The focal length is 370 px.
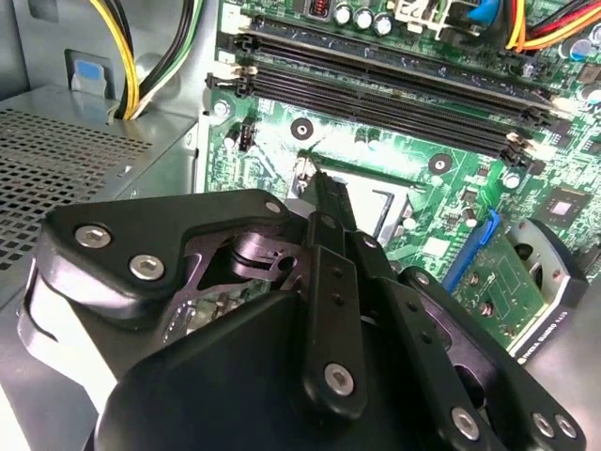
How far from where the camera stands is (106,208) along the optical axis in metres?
0.082

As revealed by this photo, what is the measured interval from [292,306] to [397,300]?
2.8 centimetres

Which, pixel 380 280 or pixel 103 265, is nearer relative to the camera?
pixel 103 265

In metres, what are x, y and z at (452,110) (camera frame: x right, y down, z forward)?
(0.074, -0.055, 0.180)

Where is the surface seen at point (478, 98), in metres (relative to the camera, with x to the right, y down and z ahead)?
(0.083, -0.058, 0.172)

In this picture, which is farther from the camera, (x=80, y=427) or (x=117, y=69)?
(x=117, y=69)

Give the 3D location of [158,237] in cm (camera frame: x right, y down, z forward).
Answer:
(-3.1, 0.3, 8.1)

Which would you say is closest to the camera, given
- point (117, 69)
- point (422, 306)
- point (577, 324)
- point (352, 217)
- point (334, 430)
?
point (334, 430)

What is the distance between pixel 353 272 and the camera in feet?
0.327

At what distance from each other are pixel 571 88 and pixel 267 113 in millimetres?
144

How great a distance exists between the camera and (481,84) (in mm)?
152

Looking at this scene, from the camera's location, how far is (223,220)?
98mm

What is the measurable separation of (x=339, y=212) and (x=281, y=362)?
0.261ft

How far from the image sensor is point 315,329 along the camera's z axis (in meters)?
0.074

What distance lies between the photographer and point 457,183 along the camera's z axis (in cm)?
20.2

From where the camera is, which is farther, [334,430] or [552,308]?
[552,308]

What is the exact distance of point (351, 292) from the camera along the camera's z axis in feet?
0.298

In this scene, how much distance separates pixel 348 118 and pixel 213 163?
8.2cm

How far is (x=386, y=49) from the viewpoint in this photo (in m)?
0.161

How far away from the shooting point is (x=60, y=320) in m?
0.071

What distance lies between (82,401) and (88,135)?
0.115m

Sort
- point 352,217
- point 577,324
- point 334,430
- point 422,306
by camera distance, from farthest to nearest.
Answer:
1. point 577,324
2. point 352,217
3. point 422,306
4. point 334,430

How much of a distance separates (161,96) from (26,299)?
15.4 centimetres
